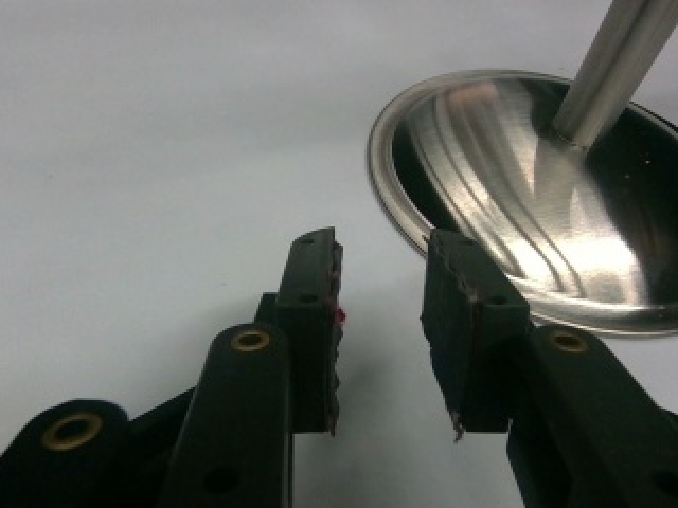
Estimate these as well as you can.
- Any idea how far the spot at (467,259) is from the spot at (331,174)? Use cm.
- roughly 9.2 cm
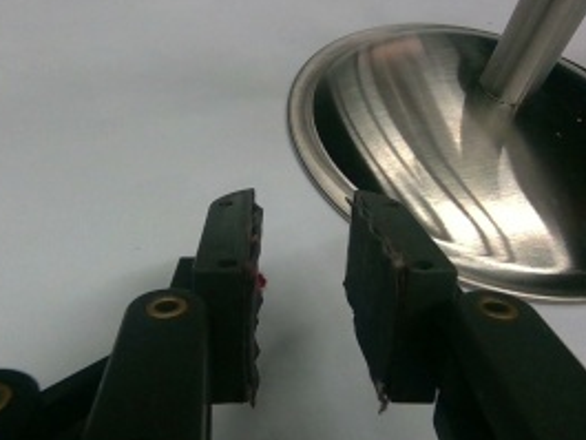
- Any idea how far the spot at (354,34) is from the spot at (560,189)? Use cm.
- roughly 11.0 cm
